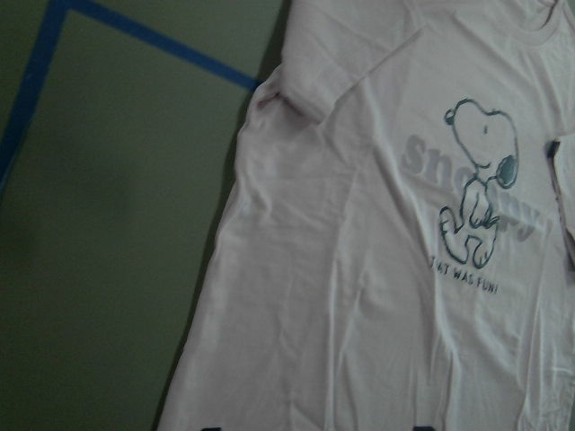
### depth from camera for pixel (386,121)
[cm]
Roughly 35.3 centimeters.

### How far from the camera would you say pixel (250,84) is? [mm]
Roughly 291 millimeters.

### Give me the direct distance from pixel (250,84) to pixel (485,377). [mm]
Roughly 359 millimeters.

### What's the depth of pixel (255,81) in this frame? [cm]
Roughly 29.3 centimeters.

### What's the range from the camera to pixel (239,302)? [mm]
Roughly 286 millimeters.

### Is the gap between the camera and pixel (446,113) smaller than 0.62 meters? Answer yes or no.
Yes.

